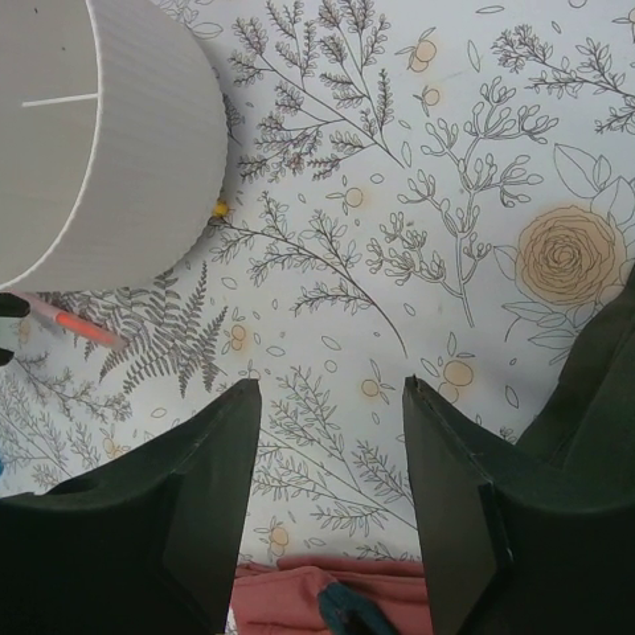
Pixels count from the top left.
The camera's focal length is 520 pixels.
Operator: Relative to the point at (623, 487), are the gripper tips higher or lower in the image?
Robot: higher
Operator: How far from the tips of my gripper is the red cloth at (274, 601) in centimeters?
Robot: 15.7
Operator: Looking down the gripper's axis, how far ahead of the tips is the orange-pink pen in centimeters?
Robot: 13.1
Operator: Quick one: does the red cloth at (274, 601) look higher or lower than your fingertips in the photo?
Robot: lower
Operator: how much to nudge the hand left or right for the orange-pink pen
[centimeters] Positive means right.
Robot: -17.2
